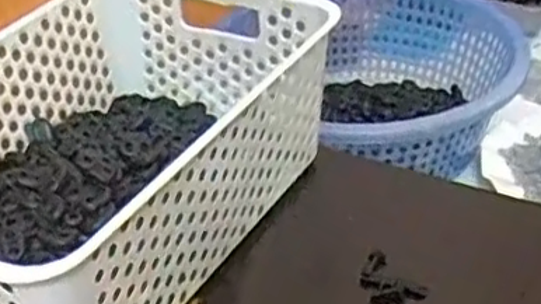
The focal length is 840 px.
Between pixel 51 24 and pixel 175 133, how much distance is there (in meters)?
0.126

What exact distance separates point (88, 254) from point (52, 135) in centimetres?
22.9

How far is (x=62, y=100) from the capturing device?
2.020 ft

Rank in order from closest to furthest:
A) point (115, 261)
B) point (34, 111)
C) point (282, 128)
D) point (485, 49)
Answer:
point (115, 261) < point (282, 128) < point (34, 111) < point (485, 49)

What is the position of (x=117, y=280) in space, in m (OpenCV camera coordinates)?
(-0.075, 0.063, 0.404)

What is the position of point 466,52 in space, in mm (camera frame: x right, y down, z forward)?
(187, -95, 828)

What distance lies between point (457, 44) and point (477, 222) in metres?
0.317

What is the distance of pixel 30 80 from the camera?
1.929 feet

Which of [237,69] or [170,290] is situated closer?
[170,290]

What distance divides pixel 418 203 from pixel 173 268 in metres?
0.197

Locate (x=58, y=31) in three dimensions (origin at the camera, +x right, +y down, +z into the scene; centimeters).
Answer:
(-15.6, -8.9, 60.7)

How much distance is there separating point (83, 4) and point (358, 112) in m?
0.279

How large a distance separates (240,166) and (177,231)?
0.064 metres

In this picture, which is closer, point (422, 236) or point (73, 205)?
point (73, 205)

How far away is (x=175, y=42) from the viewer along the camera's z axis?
645 millimetres

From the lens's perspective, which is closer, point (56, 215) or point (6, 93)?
point (56, 215)

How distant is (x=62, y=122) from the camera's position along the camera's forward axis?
0.611 metres

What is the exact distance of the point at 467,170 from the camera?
72.5 centimetres

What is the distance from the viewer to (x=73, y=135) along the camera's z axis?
0.571m

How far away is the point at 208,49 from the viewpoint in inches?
24.94

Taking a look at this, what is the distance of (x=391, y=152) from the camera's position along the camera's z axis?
26.31 inches

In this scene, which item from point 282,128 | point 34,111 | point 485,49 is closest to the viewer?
point 282,128

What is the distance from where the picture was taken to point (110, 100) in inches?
26.05
